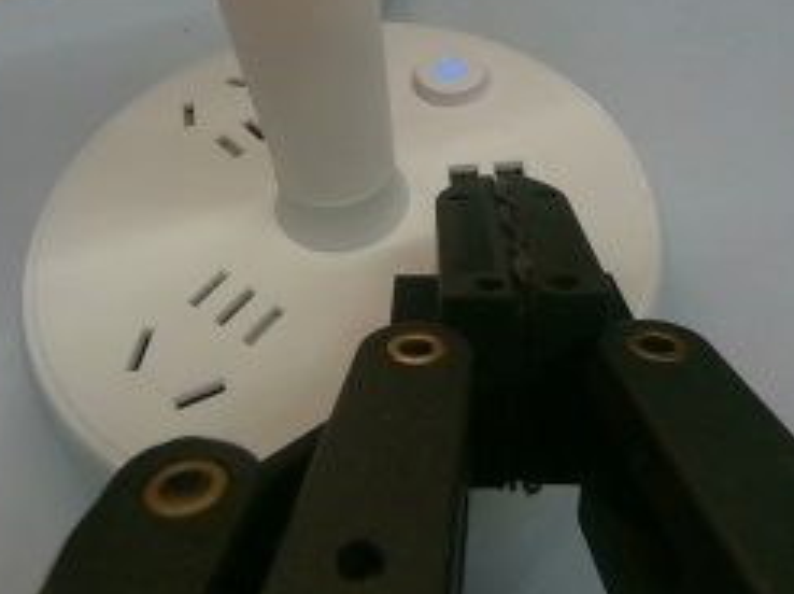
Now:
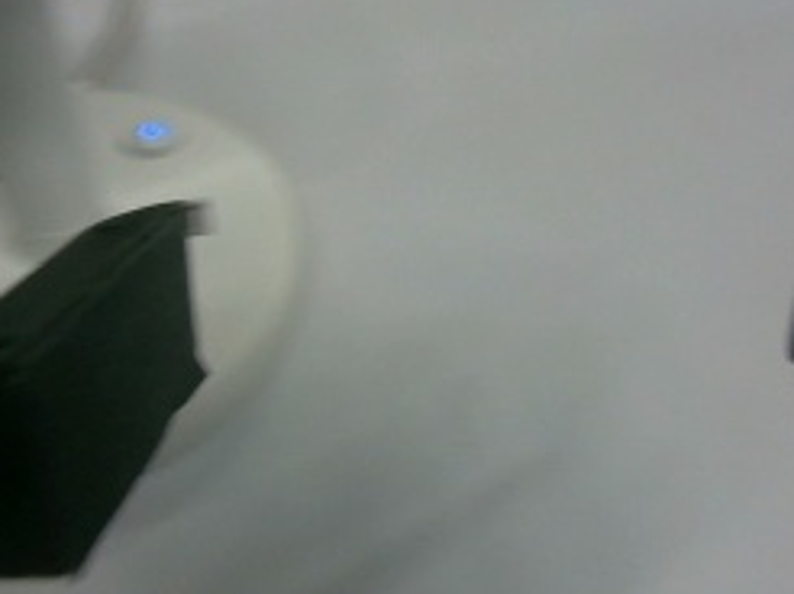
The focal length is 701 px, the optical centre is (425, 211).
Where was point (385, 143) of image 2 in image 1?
[738, 94]
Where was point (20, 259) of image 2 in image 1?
[294, 235]
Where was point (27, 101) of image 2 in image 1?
out of view
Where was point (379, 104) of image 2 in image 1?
[721, 44]
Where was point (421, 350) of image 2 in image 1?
out of view
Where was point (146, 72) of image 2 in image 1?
[425, 12]
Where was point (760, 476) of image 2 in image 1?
out of view
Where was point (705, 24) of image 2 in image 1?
out of view
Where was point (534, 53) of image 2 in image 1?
out of view
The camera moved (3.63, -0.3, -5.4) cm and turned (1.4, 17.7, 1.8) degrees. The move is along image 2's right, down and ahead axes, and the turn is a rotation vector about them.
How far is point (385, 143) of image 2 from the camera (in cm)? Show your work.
In image 1: (738, 94)
Lens distortion: small
Corrected for the turn = (738, 94) rotated by (-1.4, -17.7, -1.8) degrees = (499, 115)
Disparity in x = 499 − 385 = 114 px
Pixels from centre = 499 − 425 = 74 px
Depth = (focal length × move right − pixels from centre × move ahead) ÷ disparity = (701 × 3.63 − 74 × (-5.4)) ÷ 114 = (2544.63 − (-399.6)) ÷ 114 = 2944.23 ÷ 114 = 25.8 cm
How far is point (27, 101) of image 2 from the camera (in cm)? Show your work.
In image 1: out of view, so can't triangulate
Estimated depth ≈ 13.3 cm
